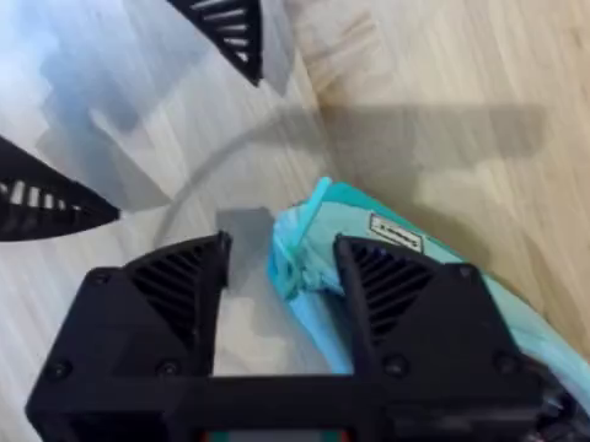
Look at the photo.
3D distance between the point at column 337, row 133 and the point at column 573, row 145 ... 5.3 in.
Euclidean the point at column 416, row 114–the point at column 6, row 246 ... 11.5 in.
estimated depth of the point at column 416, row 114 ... 10.6 in.
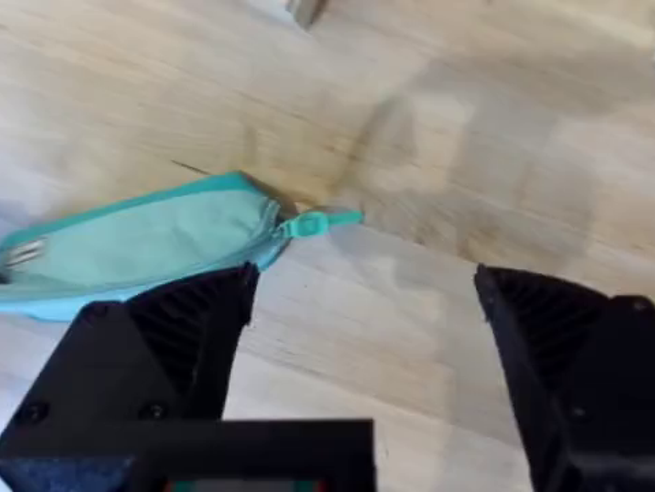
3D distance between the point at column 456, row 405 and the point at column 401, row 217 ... 6.6 in.
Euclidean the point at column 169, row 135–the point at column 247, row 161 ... 2.5 in.
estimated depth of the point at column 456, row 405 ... 16.4 in.
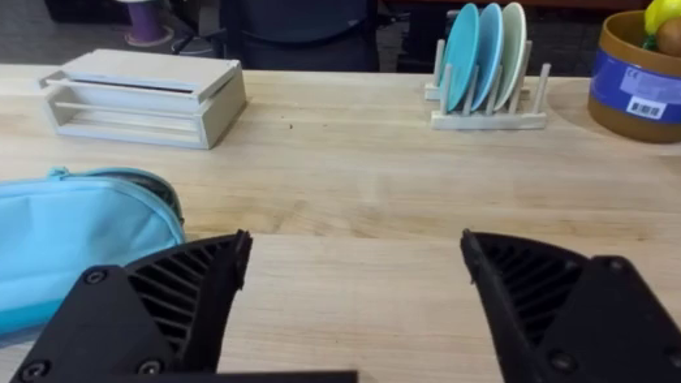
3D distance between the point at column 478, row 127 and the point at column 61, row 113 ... 17.9 in.
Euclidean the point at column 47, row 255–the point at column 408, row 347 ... 9.6 in.
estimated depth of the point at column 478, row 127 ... 20.7 in.
